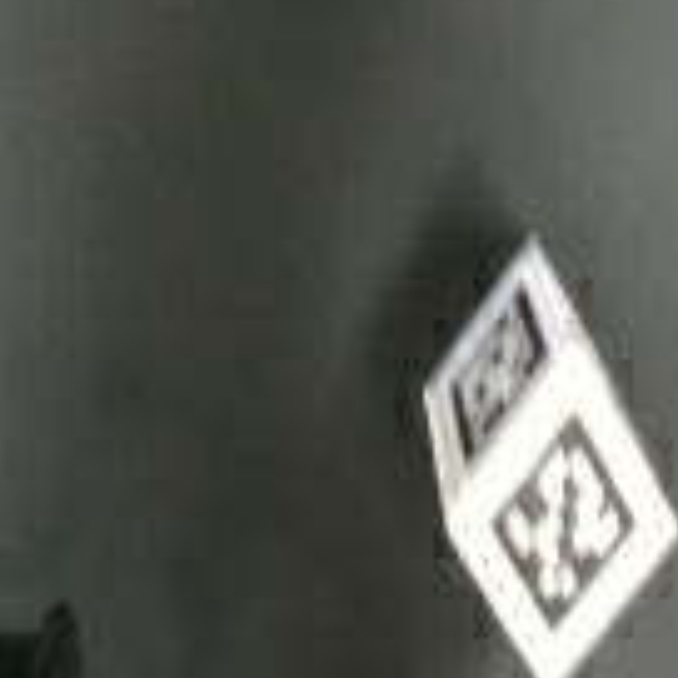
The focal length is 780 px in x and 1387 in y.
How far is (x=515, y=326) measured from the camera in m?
0.155

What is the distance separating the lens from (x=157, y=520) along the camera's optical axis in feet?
0.577

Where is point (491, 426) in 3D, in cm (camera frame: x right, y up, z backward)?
(2.9, -0.9, -14.7)

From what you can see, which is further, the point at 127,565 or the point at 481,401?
the point at 127,565

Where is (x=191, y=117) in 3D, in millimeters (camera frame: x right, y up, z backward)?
(-29, 25, -155)

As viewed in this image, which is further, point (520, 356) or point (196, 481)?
point (196, 481)

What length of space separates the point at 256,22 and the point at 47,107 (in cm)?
4.1

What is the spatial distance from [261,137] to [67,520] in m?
0.065

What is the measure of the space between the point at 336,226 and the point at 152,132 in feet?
0.125

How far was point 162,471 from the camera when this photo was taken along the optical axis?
0.173 metres

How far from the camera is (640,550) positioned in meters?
0.147

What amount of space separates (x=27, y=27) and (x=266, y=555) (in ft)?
0.261

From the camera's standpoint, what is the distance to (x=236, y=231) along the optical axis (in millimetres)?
161

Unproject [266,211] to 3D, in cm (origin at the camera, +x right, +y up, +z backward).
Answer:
(-1.5, 1.5, -16.0)

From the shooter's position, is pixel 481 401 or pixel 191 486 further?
pixel 191 486

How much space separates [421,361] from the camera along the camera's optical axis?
169mm

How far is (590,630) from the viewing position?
0.150m

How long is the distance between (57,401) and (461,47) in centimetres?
9.3

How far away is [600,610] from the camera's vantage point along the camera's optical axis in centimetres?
15.0

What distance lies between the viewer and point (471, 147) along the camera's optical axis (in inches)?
6.23
